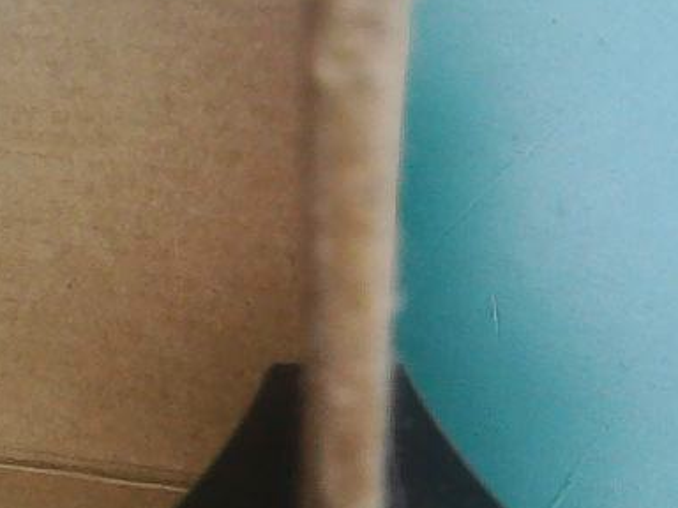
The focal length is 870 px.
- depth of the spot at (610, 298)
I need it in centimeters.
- Around 27.2 centimeters
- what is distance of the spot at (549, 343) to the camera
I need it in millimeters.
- Around 274 millimeters
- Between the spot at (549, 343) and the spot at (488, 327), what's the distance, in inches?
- Around 0.8 inches
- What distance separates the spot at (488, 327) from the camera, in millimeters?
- Around 278 millimeters
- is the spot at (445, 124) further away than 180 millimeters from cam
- Yes
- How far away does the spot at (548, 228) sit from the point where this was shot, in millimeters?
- Around 277 millimeters
